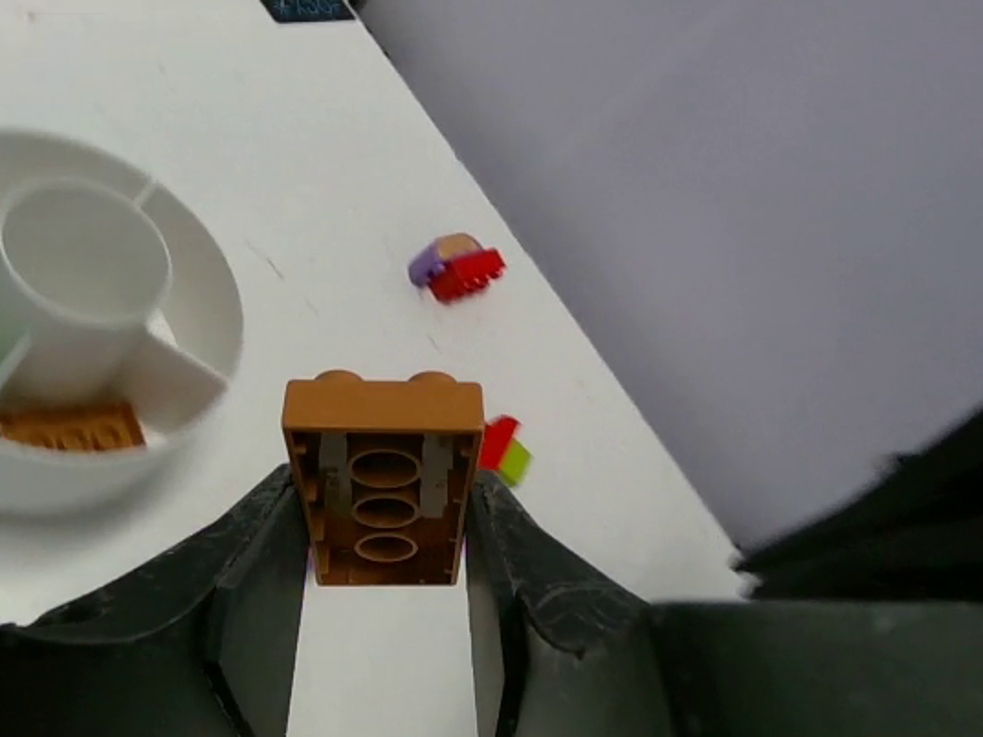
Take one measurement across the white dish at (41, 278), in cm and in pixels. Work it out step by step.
Real size ≈ 16.1 cm
Edges: (41, 134), (41, 514)
Apparent size = 514 − 134 = 380 px
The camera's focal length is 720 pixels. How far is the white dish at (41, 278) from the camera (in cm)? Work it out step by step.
Depth = focal length × real size / apparent size = 720 × 16.1 / 380 = 30.5 cm
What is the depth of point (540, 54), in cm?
65.7
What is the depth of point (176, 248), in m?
0.342
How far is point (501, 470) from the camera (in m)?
0.489
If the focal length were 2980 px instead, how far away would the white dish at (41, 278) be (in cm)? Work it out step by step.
Depth = focal length × real size / apparent size = 2980 × 16.1 / 380 = 126.3 cm
